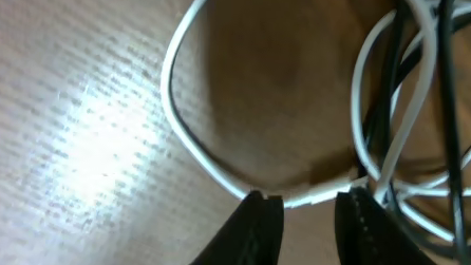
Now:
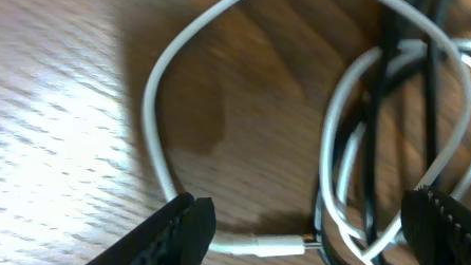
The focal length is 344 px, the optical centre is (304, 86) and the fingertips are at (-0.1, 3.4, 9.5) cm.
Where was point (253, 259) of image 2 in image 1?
[308, 206]
